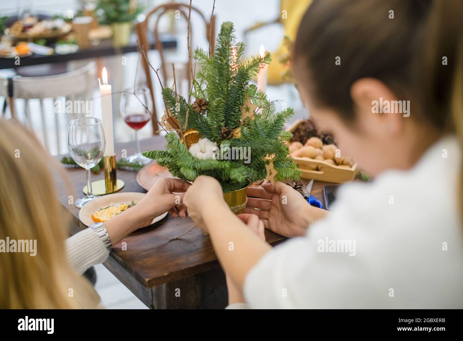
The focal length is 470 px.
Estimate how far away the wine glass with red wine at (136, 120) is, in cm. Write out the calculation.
Opposite edges: (137, 88), (140, 164)
True size ≈ 25.5 cm
Size in pixels = √((140 − 137)² + (164 − 88)²) = 76 px
Depth = focal length × true size ÷ size in pixels = 470 × 25.5 ÷ 76 = 157.7 cm
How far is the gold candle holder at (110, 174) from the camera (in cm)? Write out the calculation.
Opposite edges: (109, 155), (111, 193)
True size ≈ 10.2 cm
Size in pixels = √((111 − 109)² + (193 − 155)²) = 38 px
Depth = focal length × true size ÷ size in pixels = 470 × 10.2 ÷ 38 = 126.2 cm
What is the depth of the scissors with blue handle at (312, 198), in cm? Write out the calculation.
Opposite edges: (310, 180), (320, 208)
True size ≈ 7.7 cm
Size in pixels = √((320 − 310)² + (208 − 180)²) = 30 px
Depth = focal length × true size ÷ size in pixels = 470 × 7.7 ÷ 30 = 120.6 cm
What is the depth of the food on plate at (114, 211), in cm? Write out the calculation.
Opposite edges: (92, 221), (133, 201)
True size ≈ 10.9 cm
Size in pixels = √((133 − 92)² + (221 − 201)²) = 46 px
Depth = focal length × true size ÷ size in pixels = 470 × 10.9 ÷ 46 = 111.4 cm
